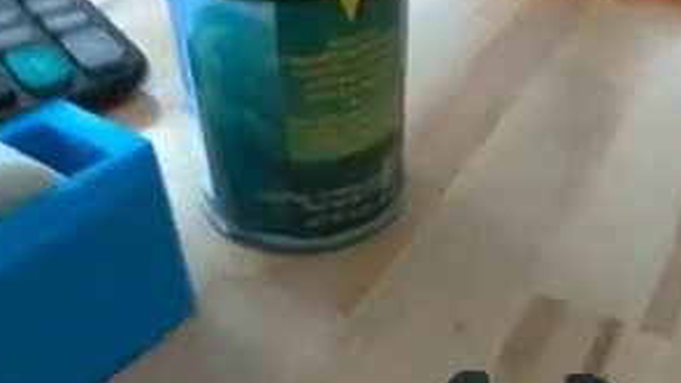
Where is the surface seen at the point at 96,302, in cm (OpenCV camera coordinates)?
(-6.1, 2.9, 20.1)

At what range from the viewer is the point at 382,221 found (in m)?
0.249

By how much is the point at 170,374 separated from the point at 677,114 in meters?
0.227

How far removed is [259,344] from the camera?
0.708 feet

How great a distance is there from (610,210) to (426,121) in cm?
8.4

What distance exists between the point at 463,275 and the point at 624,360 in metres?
0.057

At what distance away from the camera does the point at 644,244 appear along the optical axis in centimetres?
24.2

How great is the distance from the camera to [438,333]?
21.5 cm

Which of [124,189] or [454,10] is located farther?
[454,10]

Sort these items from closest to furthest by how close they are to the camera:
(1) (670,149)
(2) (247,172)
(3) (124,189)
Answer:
(3) (124,189) → (2) (247,172) → (1) (670,149)

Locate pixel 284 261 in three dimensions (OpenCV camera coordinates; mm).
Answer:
(-17, 22, 243)

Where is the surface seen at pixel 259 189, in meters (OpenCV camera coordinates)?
(-0.023, 0.000, 0.230)

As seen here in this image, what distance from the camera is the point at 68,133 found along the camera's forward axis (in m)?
0.201

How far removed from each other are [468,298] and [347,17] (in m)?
0.089

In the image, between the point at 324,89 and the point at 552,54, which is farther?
the point at 552,54

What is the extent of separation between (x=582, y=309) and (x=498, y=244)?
38 millimetres

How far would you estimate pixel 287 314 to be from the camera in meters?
0.224

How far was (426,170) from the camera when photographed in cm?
28.0

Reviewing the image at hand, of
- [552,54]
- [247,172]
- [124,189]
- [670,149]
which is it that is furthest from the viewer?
[552,54]

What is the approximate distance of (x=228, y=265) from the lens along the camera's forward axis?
242mm

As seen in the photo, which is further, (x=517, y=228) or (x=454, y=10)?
(x=454, y=10)

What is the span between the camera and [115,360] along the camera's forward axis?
0.685ft

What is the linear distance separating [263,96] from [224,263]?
60 millimetres
